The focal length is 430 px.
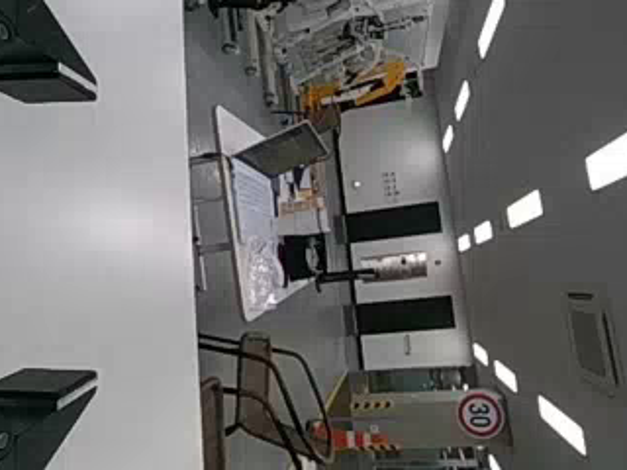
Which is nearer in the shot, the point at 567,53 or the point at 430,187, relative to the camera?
the point at 567,53

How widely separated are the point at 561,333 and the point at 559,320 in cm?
13.6

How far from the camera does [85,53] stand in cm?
45.4

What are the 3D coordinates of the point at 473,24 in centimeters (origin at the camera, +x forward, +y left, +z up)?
(605.2, -223.9, 297.0)

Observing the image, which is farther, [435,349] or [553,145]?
[435,349]

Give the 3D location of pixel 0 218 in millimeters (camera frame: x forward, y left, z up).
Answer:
(327, 251, 13)

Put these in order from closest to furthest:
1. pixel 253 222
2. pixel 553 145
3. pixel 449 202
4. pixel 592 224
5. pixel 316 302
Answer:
pixel 253 222 → pixel 592 224 → pixel 553 145 → pixel 316 302 → pixel 449 202

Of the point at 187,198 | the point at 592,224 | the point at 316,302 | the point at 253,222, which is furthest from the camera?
the point at 316,302

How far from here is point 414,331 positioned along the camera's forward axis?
9351 mm

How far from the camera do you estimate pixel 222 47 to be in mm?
3323

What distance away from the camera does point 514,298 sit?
231.69 inches

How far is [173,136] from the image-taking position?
62.0 cm

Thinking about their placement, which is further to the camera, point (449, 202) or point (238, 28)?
point (449, 202)

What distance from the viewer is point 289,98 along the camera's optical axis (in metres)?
5.435

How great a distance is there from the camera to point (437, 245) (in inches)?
357.53

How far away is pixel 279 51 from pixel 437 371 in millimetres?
7485

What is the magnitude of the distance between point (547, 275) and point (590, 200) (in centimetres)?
134.8

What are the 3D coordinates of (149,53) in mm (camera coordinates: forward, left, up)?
(588, 232, 257)

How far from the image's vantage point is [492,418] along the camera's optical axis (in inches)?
169.88

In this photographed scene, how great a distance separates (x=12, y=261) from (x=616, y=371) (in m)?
4.090

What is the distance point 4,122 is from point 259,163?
0.957m

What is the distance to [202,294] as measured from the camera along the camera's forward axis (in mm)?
2540

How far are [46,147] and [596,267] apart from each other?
4.024m
